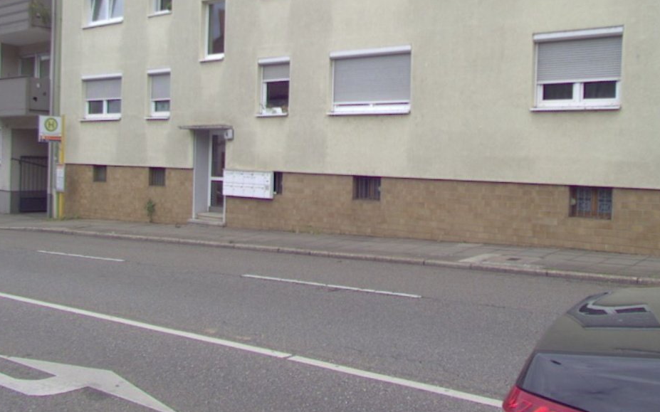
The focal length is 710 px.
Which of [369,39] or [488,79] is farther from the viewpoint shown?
[369,39]

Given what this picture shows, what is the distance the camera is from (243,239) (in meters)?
16.4

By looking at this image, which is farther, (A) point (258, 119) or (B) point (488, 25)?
(A) point (258, 119)

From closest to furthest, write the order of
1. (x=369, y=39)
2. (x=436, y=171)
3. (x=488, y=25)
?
(x=488, y=25) < (x=436, y=171) < (x=369, y=39)

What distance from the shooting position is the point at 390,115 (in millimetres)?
15059

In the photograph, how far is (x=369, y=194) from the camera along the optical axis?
15698mm

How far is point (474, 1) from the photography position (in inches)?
539

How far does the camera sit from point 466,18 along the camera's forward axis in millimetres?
13773

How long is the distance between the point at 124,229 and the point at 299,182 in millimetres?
5787

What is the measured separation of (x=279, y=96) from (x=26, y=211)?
13.1 m

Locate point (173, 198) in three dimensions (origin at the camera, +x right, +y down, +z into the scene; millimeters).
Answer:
(-4350, -198, 19818)

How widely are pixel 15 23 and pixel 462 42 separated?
16.4 m

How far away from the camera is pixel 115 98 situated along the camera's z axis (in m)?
21.6

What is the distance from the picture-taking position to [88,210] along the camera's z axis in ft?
73.8

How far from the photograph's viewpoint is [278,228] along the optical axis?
1729 cm

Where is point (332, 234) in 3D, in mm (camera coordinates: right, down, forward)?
(57, 614, 16206)

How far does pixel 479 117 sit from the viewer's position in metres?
13.7

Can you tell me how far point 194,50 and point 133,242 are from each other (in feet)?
18.0

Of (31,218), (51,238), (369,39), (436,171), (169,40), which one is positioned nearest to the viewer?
(436,171)

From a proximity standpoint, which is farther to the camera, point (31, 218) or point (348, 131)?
point (31, 218)

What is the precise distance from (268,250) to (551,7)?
7.03 meters

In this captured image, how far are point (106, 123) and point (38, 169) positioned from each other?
6495 mm

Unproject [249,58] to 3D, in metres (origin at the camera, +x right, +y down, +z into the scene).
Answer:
(-2.02, -3.60, 17.70)
